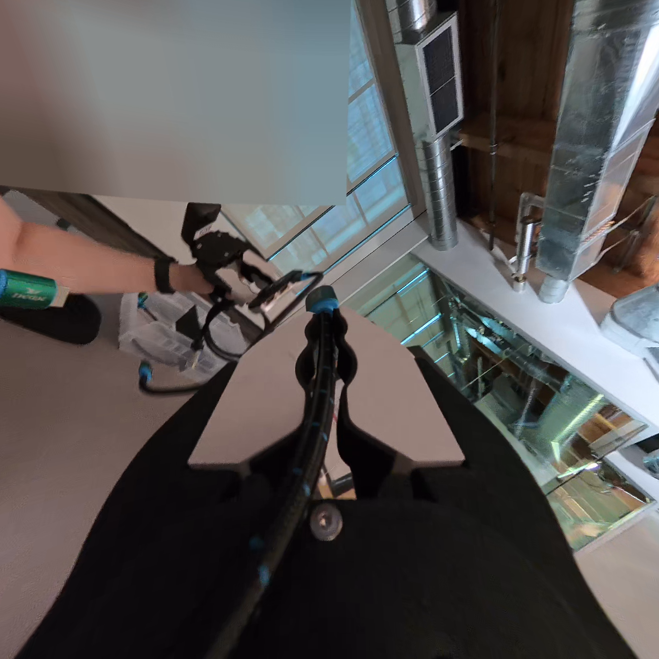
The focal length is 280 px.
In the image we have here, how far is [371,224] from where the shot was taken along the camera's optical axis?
12.498ft

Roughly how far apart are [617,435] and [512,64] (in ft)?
11.178

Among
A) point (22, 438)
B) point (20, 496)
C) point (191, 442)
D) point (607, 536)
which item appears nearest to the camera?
point (191, 442)

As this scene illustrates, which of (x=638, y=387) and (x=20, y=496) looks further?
(x=638, y=387)

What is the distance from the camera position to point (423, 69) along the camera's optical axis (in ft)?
6.594

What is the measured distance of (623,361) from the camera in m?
2.282

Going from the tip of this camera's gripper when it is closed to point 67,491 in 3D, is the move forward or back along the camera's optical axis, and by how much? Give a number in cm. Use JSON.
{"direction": "forward", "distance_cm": 17.8}

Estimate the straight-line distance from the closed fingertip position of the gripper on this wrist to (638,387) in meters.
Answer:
3.186

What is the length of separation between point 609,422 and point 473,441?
4749 millimetres

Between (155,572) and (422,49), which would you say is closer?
(155,572)

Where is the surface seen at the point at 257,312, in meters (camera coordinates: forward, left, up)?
(0.398, 0.103, 0.024)

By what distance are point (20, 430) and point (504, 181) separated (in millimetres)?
4038

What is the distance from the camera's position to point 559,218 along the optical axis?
198.2 centimetres

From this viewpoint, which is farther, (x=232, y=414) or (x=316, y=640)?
(x=232, y=414)

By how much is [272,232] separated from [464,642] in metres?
3.508

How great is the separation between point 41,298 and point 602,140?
7.625 ft

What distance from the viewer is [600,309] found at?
252.5 cm

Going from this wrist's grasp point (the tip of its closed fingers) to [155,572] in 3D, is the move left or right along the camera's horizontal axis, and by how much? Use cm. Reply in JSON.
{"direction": "left", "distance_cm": 2.7}

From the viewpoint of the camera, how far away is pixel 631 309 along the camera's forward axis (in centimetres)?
207.3

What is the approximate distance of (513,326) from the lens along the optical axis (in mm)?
2847

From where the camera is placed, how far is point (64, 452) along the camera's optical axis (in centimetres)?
34.5

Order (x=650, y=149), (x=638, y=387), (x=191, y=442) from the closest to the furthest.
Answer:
1. (x=191, y=442)
2. (x=650, y=149)
3. (x=638, y=387)

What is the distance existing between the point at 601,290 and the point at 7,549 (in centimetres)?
373.4

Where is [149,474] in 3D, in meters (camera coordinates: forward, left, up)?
(0.062, 0.040, -0.032)

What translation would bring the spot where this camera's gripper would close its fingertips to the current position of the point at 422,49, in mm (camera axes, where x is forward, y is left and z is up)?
(1772, -645, 1936)

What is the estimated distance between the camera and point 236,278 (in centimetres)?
43.2

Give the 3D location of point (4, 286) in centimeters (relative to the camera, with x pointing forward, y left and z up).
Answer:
(33.2, 39.1, 5.2)
